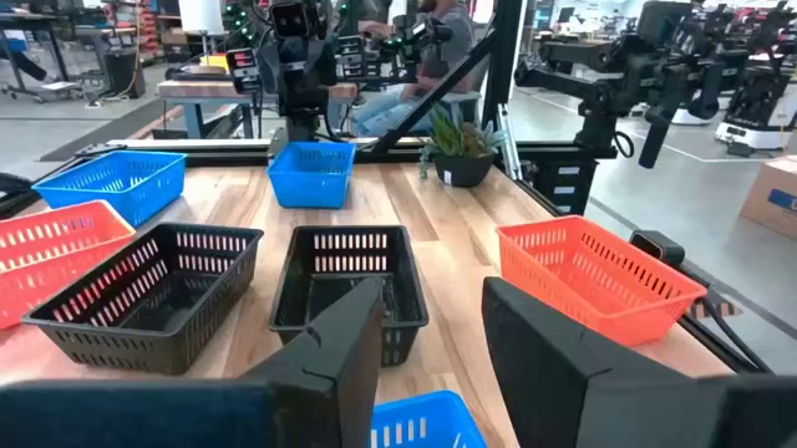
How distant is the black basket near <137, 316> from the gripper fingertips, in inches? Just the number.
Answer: 13.9
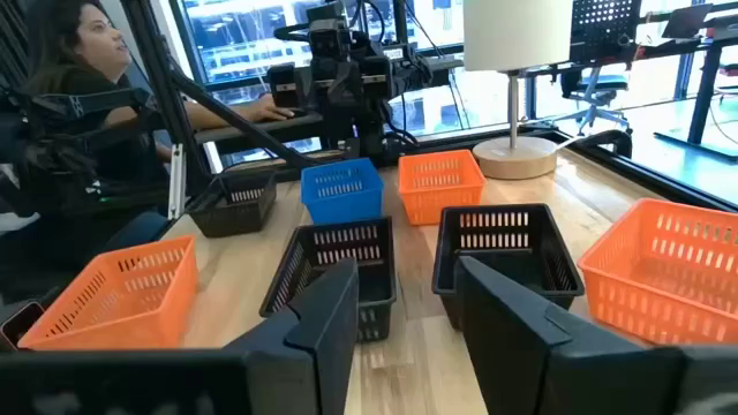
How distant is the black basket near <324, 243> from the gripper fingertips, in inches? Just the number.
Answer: 13.4
